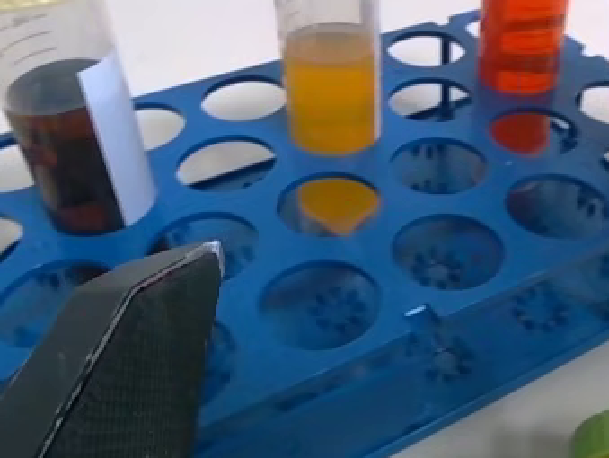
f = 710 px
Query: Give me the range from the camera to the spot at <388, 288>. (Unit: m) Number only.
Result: 0.160
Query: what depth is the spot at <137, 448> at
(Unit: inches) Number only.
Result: 3.0
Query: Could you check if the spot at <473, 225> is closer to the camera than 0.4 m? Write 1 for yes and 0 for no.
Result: 1
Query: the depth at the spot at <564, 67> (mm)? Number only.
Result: 232
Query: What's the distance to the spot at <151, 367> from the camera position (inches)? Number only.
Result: 3.2
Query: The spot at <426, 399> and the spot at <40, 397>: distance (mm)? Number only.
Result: 133
